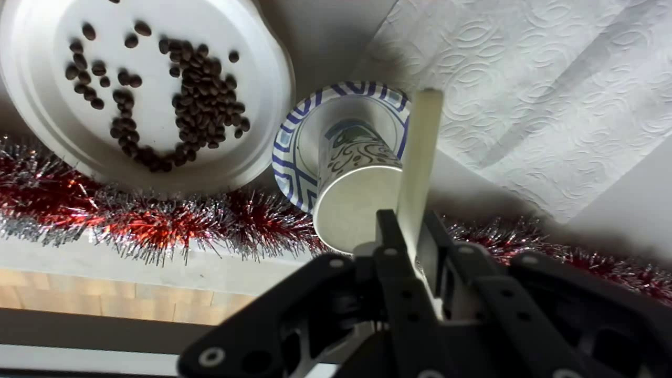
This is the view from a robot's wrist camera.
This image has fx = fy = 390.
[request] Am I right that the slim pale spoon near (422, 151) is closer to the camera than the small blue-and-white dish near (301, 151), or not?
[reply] Yes
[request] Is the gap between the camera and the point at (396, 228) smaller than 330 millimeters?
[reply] Yes
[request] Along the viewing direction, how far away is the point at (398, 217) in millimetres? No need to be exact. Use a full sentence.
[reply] The scene depth at the point at (398, 217) is 162 millimeters.
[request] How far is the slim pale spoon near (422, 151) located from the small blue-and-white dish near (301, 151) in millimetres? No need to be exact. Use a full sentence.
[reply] Going straight from the slim pale spoon near (422, 151) to the small blue-and-white dish near (301, 151) covers 243 millimeters.
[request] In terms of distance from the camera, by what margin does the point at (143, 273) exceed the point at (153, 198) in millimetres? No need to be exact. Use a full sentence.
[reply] The difference in camera distance, the point at (143, 273) minus the point at (153, 198), is 93 millimeters.
